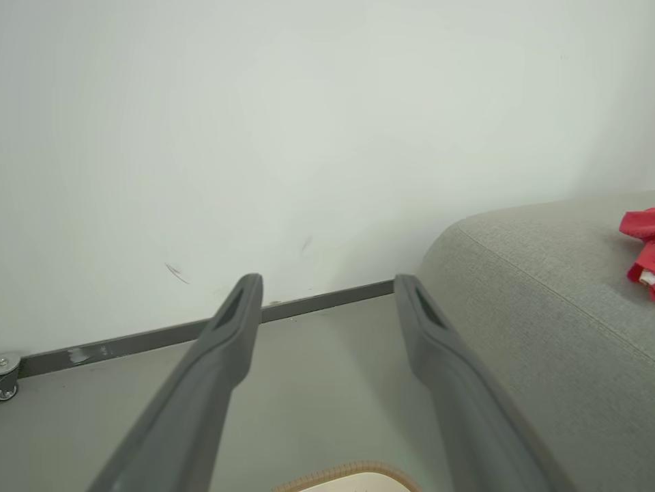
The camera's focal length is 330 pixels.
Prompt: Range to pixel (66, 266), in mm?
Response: About 572 millimeters.

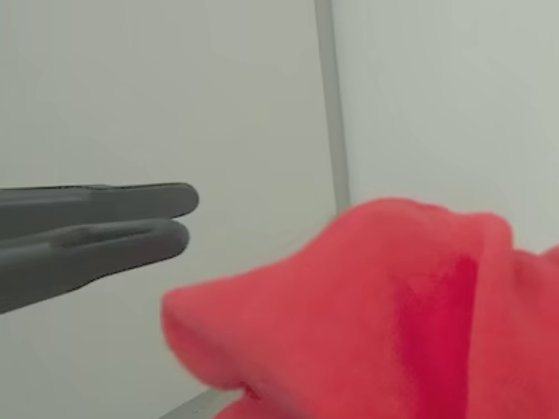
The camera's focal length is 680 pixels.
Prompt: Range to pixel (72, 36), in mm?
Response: About 810 millimeters.

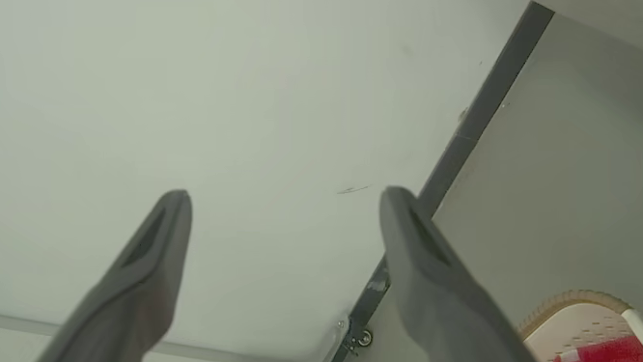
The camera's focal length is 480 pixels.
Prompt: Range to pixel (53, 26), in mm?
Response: About 664 millimeters.

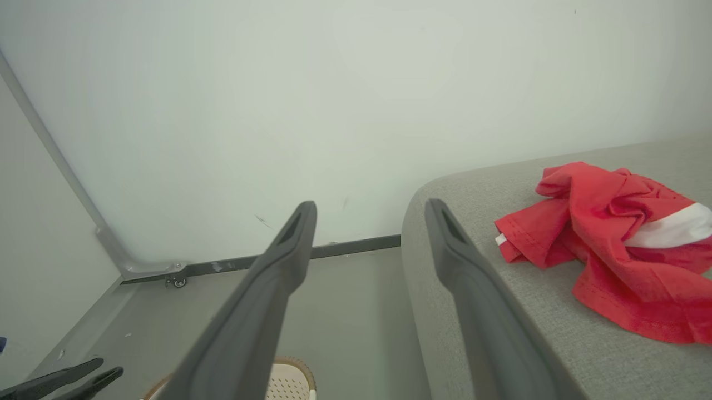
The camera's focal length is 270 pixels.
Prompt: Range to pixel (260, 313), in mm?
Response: About 69 millimeters.

